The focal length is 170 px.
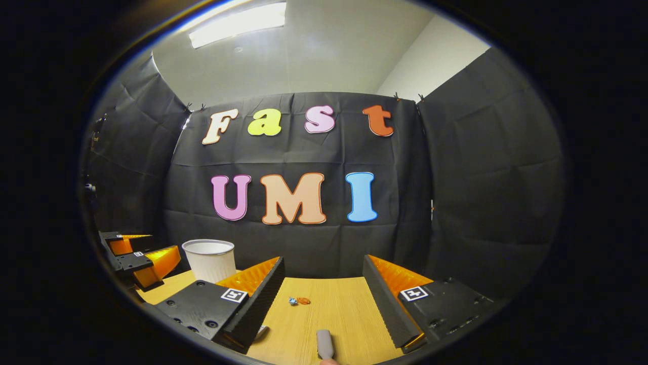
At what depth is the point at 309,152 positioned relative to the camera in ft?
3.06

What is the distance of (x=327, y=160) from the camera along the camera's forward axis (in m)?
0.92

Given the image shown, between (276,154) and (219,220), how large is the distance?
589 millimetres

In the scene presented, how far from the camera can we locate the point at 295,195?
0.88 metres

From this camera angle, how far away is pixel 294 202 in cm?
87.4

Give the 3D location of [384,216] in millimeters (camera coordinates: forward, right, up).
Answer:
(866, 338, -191)

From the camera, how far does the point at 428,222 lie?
0.86 m

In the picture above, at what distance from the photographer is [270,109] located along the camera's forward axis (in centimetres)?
99.5

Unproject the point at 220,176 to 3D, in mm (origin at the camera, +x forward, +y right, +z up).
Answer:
(898, -670, 75)

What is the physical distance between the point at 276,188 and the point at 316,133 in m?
0.45

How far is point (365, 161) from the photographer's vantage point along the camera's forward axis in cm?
92.8

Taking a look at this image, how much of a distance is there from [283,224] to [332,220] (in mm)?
272

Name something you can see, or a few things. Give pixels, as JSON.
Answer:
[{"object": "white garbage bin", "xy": [210, 258]}, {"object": "desktop", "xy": [334, 309]}]

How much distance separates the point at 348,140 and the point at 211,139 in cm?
99.4

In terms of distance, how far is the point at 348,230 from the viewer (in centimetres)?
84.8
